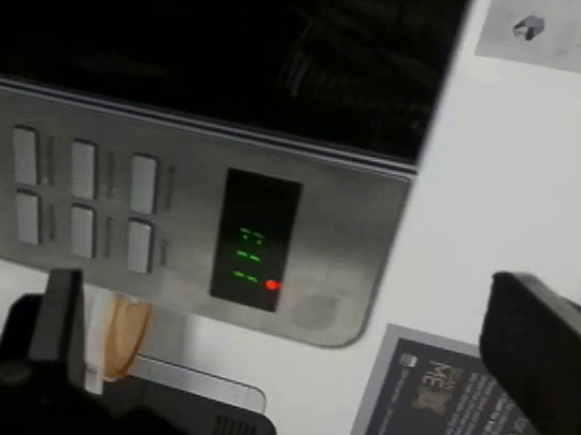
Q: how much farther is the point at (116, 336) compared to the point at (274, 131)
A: roughly 21.6 cm
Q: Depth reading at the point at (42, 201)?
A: roughly 27.3 cm
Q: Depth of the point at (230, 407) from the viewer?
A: roughly 76.2 cm
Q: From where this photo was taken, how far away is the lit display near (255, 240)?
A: roughly 26.2 cm
